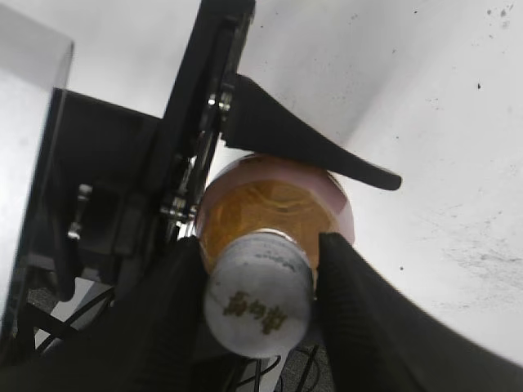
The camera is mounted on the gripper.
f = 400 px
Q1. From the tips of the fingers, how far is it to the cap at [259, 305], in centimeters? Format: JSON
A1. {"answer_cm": 1.9}

